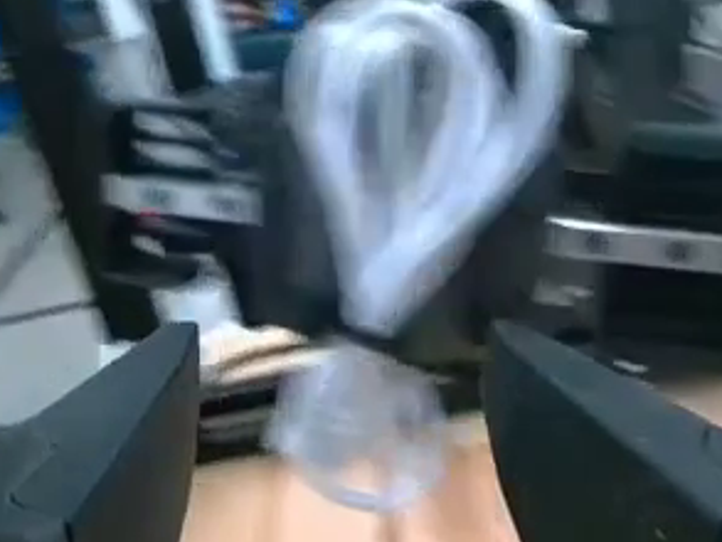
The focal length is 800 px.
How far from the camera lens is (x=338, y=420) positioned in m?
0.159

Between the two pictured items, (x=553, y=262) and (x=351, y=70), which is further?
(x=553, y=262)

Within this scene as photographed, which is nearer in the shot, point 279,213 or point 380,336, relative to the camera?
point 380,336

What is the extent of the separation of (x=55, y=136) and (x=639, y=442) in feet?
1.484

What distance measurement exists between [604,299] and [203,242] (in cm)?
11.5

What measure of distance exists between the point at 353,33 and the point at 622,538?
7.8cm

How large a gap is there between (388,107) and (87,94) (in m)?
0.383

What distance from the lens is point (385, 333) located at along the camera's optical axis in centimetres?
14.6

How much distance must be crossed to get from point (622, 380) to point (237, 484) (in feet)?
1.578

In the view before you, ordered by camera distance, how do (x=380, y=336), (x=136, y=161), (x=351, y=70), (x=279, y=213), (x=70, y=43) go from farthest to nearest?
1. (x=70, y=43)
2. (x=136, y=161)
3. (x=279, y=213)
4. (x=380, y=336)
5. (x=351, y=70)

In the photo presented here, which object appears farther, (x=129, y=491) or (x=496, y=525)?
(x=496, y=525)

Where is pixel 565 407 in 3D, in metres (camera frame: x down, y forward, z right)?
(0.014, 0.084, 0.020)

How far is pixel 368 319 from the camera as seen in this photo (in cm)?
14.2

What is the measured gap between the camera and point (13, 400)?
8.410 ft

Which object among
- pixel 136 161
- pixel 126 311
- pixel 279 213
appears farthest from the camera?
pixel 126 311

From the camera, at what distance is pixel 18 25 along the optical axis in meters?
0.437

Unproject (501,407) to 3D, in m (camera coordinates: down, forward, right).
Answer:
(0.016, 0.101, 0.017)

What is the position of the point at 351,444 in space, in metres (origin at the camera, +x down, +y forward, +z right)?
(0.035, 0.164, -0.003)

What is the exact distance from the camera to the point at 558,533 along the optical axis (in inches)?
3.44

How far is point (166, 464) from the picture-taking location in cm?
8.4

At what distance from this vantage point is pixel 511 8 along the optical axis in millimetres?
125

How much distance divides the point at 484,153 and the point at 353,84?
23 millimetres

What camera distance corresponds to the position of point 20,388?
103.14 inches
